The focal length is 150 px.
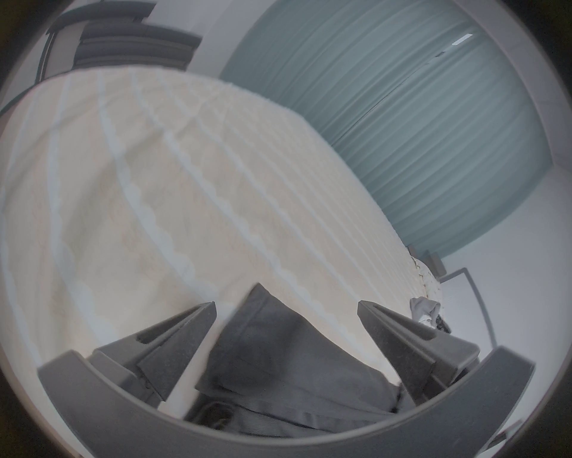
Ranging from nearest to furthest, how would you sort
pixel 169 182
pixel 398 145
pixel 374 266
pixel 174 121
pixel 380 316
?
pixel 380 316, pixel 169 182, pixel 174 121, pixel 374 266, pixel 398 145

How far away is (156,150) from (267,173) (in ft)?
0.592

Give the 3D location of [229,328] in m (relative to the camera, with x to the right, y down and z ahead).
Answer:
(-0.046, 0.082, 0.110)

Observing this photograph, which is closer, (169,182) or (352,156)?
(169,182)

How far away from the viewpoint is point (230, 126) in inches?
11.17

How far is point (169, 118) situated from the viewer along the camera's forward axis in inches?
7.15

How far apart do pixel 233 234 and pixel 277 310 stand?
92mm

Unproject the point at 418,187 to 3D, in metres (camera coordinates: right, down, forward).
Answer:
(1.260, -0.390, 1.155)

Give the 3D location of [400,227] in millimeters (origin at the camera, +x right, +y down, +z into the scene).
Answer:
(1208, -19, 1392)

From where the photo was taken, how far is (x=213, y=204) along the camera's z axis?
0.543 ft

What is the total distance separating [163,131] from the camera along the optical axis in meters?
0.162

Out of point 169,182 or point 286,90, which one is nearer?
point 169,182

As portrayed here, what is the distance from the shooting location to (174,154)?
15.9cm

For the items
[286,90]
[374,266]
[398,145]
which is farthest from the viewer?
[286,90]

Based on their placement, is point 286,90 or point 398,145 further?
point 286,90

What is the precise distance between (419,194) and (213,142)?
1.713 metres

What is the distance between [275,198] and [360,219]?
393 millimetres

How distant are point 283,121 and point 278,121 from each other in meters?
0.074

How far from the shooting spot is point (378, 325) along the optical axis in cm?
6.4

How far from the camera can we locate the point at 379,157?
120.4 cm

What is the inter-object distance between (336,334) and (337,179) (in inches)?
21.68

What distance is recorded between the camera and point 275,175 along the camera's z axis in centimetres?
28.8

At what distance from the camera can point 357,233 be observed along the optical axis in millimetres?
425
